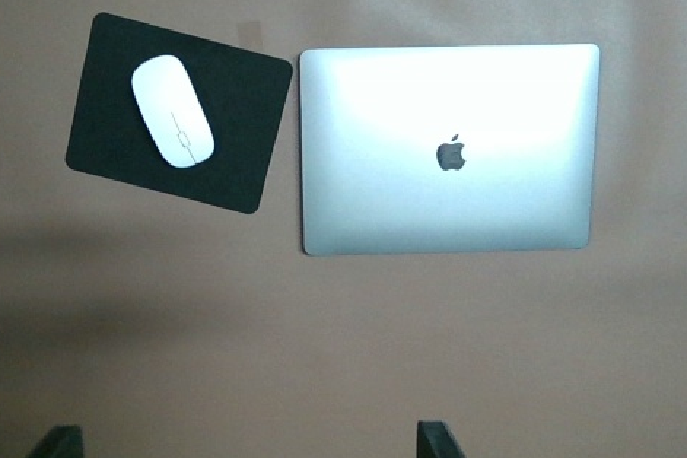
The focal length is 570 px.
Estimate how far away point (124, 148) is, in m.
0.584
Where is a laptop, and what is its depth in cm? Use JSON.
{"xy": [438, 149], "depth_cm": 58.0}
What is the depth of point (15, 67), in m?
0.570
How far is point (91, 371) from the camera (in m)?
0.625
